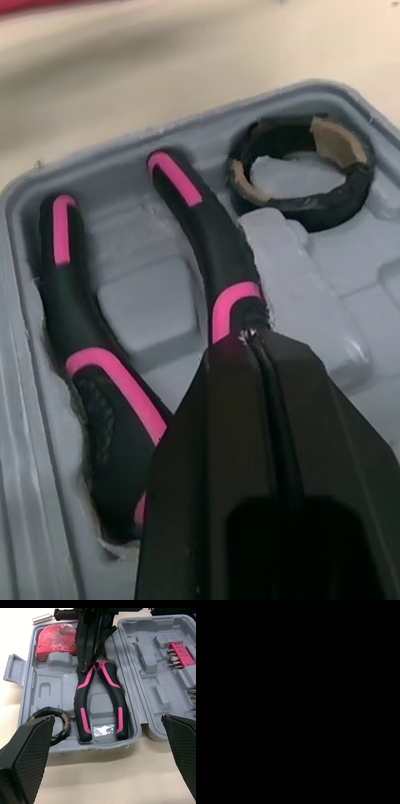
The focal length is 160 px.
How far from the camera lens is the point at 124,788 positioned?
0.143 metres

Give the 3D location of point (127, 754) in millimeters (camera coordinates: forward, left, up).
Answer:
(159, -30, -48)

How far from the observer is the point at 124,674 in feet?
0.646

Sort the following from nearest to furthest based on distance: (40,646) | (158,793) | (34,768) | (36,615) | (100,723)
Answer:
(34,768) → (158,793) → (100,723) → (40,646) → (36,615)

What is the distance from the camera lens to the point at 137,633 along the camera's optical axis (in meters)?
0.250

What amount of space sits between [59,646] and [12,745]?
0.615 feet

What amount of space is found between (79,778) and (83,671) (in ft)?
0.389

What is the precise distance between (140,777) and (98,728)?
0.205 feet

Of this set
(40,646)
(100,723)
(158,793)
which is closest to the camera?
(158,793)

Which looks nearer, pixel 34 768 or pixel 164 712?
pixel 34 768

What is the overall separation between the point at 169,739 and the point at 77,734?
94 mm

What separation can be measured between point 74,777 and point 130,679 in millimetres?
125

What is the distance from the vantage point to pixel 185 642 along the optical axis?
0.235 meters

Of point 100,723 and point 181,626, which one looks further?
point 181,626

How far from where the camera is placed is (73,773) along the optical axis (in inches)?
5.94

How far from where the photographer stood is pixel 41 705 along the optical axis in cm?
18.0

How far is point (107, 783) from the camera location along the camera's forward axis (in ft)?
0.478

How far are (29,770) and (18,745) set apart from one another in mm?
12

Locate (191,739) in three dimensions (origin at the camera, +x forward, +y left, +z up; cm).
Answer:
(7.3, -4.3, -1.6)

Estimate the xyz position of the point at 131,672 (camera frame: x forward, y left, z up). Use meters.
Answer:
(0.201, -0.041, 0.042)

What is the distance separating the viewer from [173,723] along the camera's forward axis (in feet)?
0.295

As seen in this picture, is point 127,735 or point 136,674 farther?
point 136,674

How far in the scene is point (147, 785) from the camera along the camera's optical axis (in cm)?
14.4
